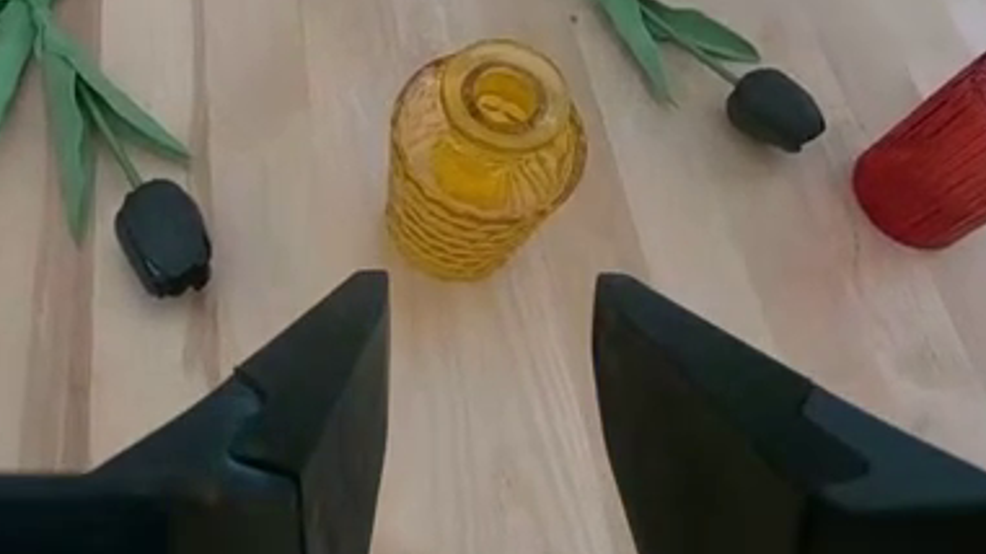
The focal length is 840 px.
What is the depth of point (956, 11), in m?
0.491
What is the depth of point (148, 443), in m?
0.062
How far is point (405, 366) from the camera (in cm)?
33.5
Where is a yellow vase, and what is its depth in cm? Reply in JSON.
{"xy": [485, 122], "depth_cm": 28.3}
